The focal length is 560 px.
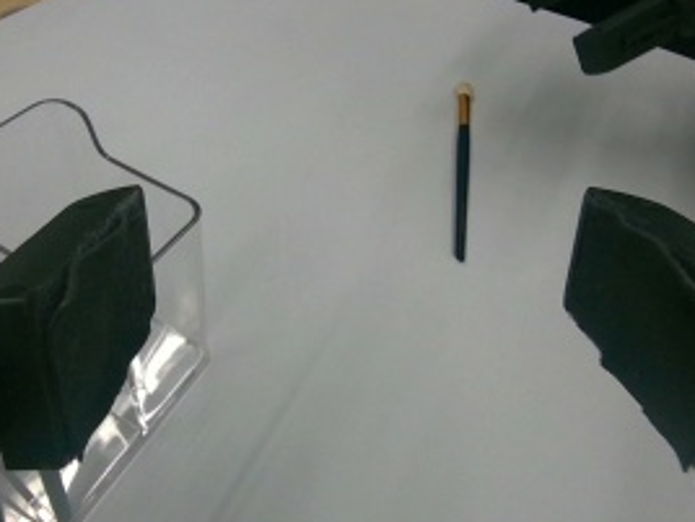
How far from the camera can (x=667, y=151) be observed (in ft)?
1.25

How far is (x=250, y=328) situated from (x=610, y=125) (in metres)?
0.29

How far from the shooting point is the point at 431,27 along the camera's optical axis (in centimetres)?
44.6

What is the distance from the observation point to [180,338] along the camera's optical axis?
0.20 metres

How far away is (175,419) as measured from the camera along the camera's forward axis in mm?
217

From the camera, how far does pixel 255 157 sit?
0.32 meters

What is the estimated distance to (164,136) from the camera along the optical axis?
0.32 m

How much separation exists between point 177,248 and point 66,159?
2.14 inches

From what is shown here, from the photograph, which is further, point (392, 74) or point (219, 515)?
point (392, 74)

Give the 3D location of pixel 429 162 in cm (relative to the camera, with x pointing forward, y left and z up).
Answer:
(33.9, -4.8, 5.9)

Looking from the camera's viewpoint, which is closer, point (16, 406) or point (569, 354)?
point (16, 406)

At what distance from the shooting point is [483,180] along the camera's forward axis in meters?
0.34

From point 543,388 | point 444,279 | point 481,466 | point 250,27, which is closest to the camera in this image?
point 481,466

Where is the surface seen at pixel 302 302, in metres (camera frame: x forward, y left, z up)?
(0.261, 0.021, -0.019)

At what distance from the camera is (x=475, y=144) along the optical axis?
356 mm

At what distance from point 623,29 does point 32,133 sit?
252 mm

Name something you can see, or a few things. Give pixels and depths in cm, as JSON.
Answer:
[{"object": "box", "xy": [97, 167], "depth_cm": 18.1}]

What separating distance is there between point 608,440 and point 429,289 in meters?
0.10
